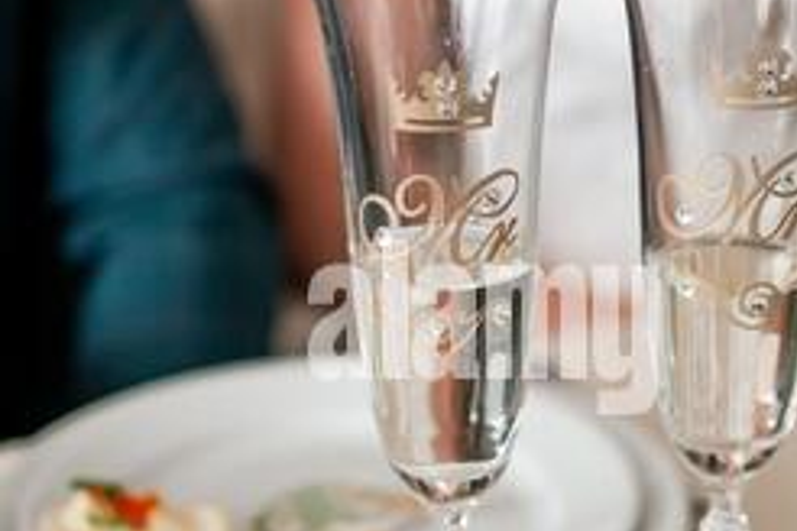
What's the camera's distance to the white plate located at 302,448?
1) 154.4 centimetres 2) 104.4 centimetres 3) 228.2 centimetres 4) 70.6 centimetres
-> 2
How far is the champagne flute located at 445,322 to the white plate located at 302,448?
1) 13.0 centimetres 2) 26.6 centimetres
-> 2
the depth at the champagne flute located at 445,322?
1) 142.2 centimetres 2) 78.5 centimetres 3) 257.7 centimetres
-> 2
